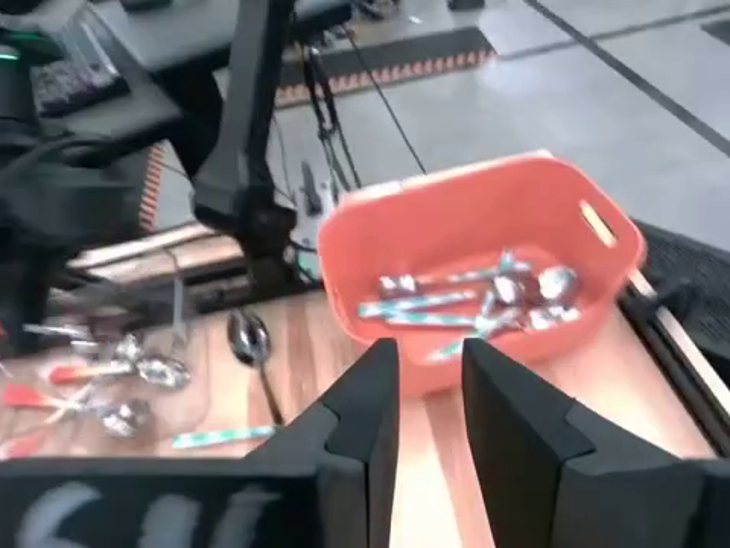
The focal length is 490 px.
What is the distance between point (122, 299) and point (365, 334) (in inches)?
11.54

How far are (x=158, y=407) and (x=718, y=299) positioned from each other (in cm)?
88.6

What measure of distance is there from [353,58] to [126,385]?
3024 mm

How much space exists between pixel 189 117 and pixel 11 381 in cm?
51.2

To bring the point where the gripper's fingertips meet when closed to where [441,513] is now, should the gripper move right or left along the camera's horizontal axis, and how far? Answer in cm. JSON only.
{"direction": "right", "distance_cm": 4.9}

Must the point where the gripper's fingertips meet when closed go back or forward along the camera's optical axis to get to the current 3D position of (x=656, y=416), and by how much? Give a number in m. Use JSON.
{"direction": "forward", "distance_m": 0.322}

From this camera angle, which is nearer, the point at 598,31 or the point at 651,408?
the point at 651,408

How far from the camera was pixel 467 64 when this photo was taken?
9.667 ft

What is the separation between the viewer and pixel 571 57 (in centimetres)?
284.6

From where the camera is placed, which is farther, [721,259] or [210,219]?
[721,259]

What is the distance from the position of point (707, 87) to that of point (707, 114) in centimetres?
28.4

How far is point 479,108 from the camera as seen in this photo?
2.581 m

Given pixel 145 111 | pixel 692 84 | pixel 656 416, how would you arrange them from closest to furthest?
1. pixel 656 416
2. pixel 145 111
3. pixel 692 84

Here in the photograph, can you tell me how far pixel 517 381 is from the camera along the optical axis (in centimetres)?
8.1

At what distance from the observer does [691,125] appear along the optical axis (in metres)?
2.230

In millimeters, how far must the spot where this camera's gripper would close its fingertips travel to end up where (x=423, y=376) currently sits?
343

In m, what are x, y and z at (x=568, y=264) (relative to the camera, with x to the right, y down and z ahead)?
(0.227, -0.011, 0.541)

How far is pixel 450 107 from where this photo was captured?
2625 millimetres

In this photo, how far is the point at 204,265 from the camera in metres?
0.633

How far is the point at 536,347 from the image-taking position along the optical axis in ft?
1.493

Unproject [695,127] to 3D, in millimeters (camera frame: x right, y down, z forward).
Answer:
(1538, -683, 2220)

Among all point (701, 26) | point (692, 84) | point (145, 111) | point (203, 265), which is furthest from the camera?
point (701, 26)

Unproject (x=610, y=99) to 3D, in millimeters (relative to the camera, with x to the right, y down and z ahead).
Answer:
(1253, -889, 2460)

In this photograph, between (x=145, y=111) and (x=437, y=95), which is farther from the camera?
(x=437, y=95)

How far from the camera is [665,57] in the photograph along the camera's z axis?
8.869 feet

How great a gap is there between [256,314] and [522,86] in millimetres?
2558

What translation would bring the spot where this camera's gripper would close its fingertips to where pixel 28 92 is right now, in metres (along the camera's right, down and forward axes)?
(-0.230, -0.136, 0.214)
